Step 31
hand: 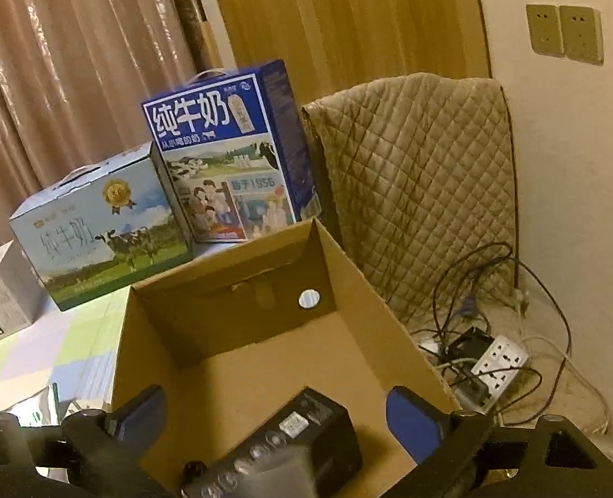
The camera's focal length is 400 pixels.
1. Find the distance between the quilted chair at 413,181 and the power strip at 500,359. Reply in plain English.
Best guess: 36.1 cm.
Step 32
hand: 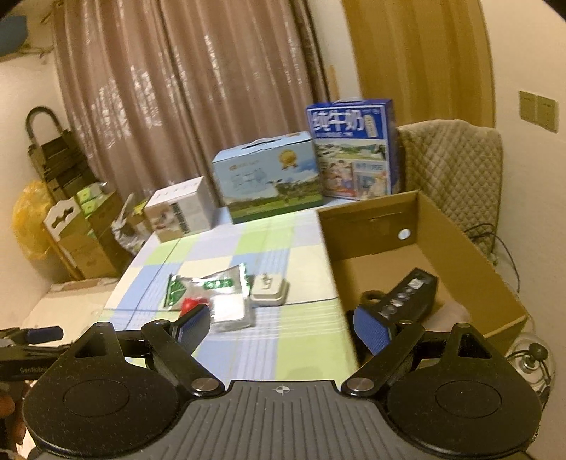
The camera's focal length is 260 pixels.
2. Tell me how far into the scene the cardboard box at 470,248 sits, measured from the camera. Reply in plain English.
The camera is 31.2 cm from the cardboard box at 470,248.
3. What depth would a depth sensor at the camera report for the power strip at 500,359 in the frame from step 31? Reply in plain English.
Maybe 65.1 cm.
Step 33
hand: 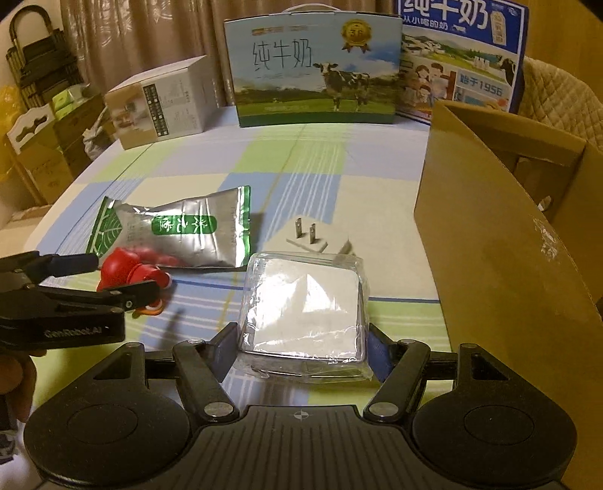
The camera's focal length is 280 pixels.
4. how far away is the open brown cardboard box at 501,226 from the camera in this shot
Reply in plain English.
The depth is 11.3 cm.
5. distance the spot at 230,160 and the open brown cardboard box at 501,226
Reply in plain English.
I'd say 35.0 cm.
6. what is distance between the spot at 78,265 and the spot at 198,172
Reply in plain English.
Looks like 21.4 cm.
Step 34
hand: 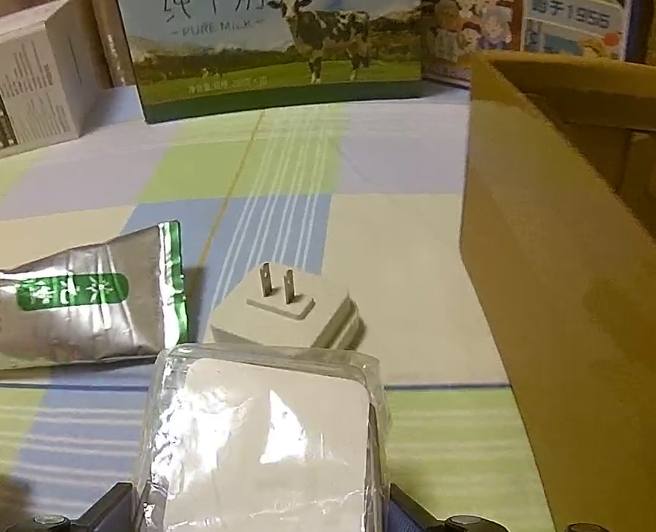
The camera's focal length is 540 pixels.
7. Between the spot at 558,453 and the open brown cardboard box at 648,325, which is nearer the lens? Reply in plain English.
Looks like the open brown cardboard box at 648,325.
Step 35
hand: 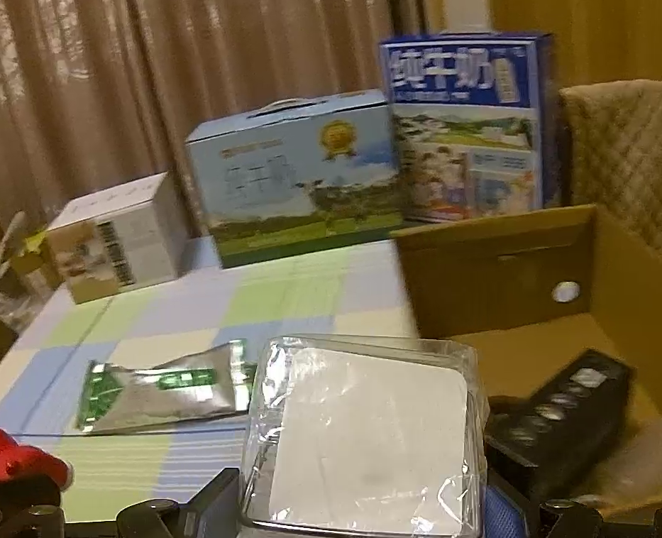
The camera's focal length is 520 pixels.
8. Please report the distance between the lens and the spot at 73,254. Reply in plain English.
I'd say 73.2 cm.
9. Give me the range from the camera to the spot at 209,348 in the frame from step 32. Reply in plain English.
43.7 cm.
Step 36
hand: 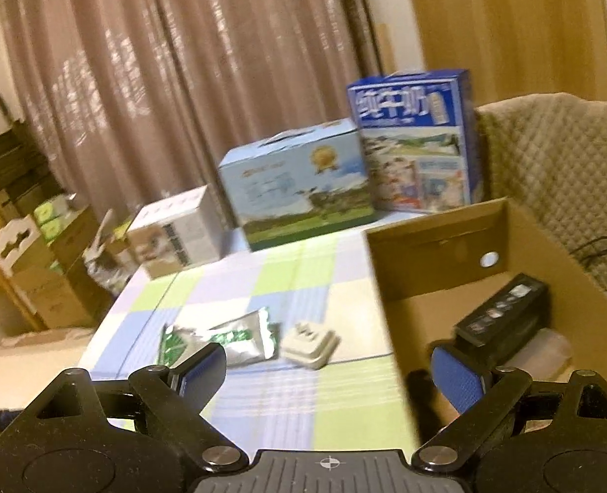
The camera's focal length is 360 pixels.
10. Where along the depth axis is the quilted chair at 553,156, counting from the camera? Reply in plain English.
The depth is 67.2 cm.
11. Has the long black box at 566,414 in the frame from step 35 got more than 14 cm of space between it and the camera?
yes
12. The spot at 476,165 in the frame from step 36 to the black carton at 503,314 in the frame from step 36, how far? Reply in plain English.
Straight line: 39.4 cm.
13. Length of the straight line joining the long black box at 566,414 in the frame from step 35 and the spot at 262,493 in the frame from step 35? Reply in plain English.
Approximately 26.4 cm.
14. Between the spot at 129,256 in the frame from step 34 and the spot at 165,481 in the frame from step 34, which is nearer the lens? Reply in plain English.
Looks like the spot at 165,481 in the frame from step 34.
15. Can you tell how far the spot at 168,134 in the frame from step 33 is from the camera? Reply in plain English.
It's roughly 44.5 cm from the lens.
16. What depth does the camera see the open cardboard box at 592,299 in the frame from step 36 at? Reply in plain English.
It's roughly 28.0 cm from the lens.
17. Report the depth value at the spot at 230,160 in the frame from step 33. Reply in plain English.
It's 37.4 cm away.
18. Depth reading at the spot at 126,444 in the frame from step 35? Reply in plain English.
Its depth is about 48.7 cm.
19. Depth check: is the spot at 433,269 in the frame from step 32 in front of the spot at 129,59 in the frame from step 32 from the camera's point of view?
yes
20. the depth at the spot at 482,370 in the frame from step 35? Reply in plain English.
The depth is 48.7 cm.
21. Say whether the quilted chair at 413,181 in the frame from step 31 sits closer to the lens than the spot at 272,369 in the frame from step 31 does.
no
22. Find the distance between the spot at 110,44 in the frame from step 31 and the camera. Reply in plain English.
I'd estimate 121.2 cm.
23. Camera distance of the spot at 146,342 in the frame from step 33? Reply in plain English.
Approximately 20.2 cm.
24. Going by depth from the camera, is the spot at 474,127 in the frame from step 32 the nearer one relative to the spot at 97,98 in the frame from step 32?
yes
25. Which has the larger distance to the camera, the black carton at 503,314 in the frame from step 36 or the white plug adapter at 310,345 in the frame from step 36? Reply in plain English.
It's the white plug adapter.
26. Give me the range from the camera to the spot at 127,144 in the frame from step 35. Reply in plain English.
It's about 163.8 cm away.
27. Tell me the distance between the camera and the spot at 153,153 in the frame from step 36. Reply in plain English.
The spot at 153,153 in the frame from step 36 sits about 164.2 cm away.
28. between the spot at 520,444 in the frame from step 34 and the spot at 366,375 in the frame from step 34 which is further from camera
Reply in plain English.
The farther one is the spot at 520,444 in the frame from step 34.
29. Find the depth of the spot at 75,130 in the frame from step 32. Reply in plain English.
The depth is 142.8 cm.
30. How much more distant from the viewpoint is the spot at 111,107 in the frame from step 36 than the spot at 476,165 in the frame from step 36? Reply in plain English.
Looks like 87.6 cm.
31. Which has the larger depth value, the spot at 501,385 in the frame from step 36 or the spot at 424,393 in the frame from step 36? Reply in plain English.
The spot at 424,393 in the frame from step 36 is deeper.
